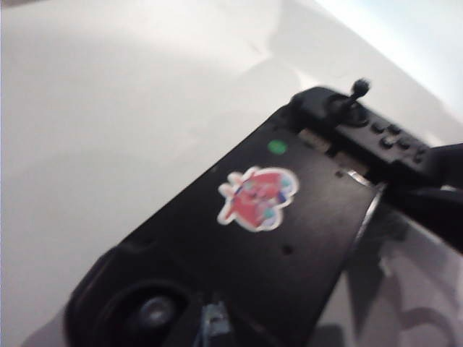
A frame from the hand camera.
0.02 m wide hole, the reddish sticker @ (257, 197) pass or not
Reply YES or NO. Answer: NO
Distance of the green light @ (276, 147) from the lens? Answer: ~18.7 cm
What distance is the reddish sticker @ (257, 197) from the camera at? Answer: ~16.1 cm
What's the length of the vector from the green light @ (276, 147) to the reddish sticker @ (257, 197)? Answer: ~3.9 cm
